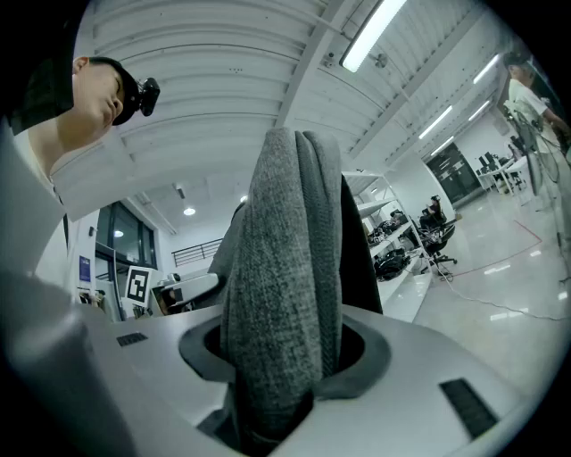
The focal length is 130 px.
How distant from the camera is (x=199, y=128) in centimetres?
114.3

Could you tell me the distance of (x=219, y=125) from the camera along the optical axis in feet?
4.055

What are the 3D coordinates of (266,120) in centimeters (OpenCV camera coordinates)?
(-24.7, -137.6, 141.8)

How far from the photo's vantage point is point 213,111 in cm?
104.8

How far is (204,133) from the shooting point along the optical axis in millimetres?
1232

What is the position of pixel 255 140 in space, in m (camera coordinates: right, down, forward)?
(-0.419, -1.227, 1.648)

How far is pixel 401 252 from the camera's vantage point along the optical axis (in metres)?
1.484

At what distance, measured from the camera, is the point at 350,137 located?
222.5 centimetres

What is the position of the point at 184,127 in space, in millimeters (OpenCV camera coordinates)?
(-1096, -1102, 1039)

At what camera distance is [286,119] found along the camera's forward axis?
133.0 cm

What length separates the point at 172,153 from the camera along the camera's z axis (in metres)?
1.184

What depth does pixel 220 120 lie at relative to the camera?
1.193 m
